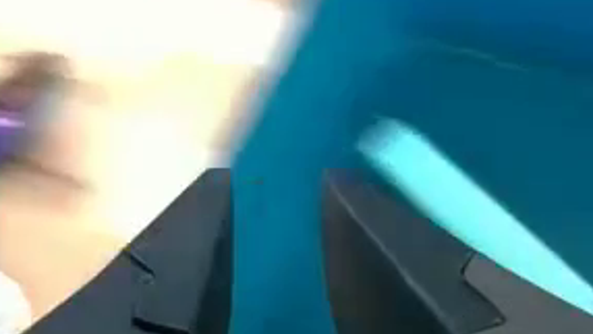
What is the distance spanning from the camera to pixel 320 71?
0.218m

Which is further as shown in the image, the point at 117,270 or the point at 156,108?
the point at 156,108

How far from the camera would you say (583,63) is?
0.242 m

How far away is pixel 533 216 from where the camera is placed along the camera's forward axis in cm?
23.4

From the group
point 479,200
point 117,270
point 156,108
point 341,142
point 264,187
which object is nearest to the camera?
point 117,270

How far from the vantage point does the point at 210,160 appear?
263 mm

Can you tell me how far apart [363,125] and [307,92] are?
0.159 feet

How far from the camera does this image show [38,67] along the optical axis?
26.8 cm

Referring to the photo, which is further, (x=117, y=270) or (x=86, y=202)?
(x=86, y=202)

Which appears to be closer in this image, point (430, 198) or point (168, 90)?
point (430, 198)

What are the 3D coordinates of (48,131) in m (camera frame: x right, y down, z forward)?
(-0.106, -0.015, 0.281)

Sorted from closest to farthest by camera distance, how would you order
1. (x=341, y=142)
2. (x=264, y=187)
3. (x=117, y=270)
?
(x=117, y=270) → (x=264, y=187) → (x=341, y=142)

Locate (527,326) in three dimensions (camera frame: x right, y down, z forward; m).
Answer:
(0.021, 0.014, 0.065)

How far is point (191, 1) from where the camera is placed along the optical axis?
0.978ft

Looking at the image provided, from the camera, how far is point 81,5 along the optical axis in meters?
0.308

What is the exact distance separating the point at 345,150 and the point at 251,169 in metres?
0.068

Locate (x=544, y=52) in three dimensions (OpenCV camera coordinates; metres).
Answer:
(0.087, -0.041, 0.246)

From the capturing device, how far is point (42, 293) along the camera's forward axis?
0.823ft

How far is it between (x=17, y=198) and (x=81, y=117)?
0.139ft

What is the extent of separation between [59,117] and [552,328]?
0.833 ft

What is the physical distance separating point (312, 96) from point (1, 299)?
14.1 centimetres

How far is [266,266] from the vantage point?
22.6cm

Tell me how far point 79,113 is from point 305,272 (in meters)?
0.121
